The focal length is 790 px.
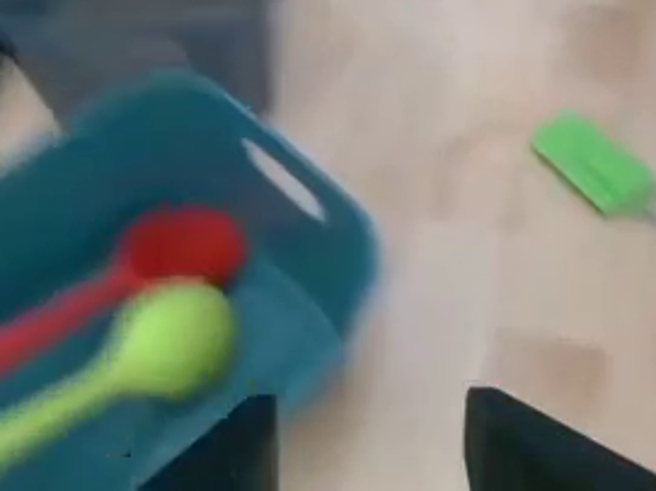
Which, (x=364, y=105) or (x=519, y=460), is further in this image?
(x=364, y=105)

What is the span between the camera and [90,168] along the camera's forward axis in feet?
1.077

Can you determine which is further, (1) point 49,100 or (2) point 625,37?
(2) point 625,37

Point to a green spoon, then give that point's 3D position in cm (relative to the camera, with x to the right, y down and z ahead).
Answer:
(35, 419), at (-10.0, 6.0, 26.1)

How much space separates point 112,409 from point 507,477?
26.6cm

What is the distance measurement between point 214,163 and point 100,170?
0.168 feet

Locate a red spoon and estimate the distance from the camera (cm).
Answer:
[18, 332], 30.6 cm

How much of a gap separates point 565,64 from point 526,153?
0.066 metres

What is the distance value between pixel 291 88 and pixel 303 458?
20.7 centimetres

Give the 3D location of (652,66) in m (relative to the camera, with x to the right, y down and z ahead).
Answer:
(0.170, -0.094, 0.423)

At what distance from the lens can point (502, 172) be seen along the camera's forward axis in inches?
15.37

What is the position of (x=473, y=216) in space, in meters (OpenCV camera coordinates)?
(0.068, -0.013, 0.377)

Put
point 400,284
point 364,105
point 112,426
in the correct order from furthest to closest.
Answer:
point 364,105, point 400,284, point 112,426

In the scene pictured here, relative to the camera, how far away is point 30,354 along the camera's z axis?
1.109 feet

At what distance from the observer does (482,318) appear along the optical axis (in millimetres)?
347

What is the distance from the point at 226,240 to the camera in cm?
35.5

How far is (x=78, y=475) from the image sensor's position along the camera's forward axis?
0.310m

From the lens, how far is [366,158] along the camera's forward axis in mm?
400

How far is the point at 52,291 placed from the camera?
341 millimetres
